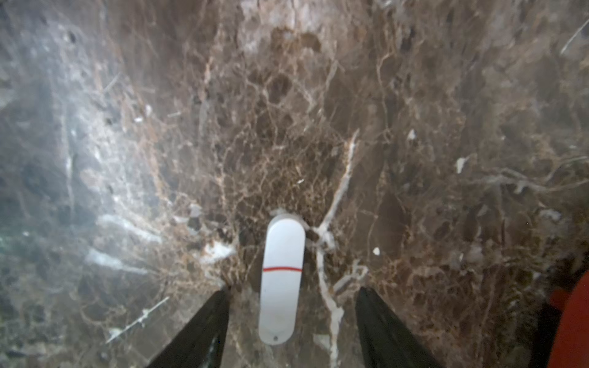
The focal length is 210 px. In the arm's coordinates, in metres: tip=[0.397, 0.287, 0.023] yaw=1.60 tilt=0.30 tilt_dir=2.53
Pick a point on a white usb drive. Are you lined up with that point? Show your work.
White usb drive: at (280, 280)
Spot straight below the gripper: (295, 300)
Error right in the image ≈ -0.007 m
Error up in the image ≈ 0.012 m
Image right, in the arm's axes = (cos(yaw), sin(yaw)) = (cos(1.60), sin(1.60)) = (-0.029, 1.000)
Image up, in the arm's axes = (-sin(yaw), cos(yaw)) = (-1.000, -0.029)
Move = error right × image right + error up × image up = -0.007 × (-0.029, 1.000) + 0.012 × (-1.000, -0.029) = (-0.012, -0.007) m
Target = tip + move = (0.397, 0.287) + (-0.012, -0.007) = (0.385, 0.280) m
Distance to move = √((-0.012)² + (-0.007)²) = 0.014 m
Lined up (within 0.02 m)? 0.014 < 0.02, so yes
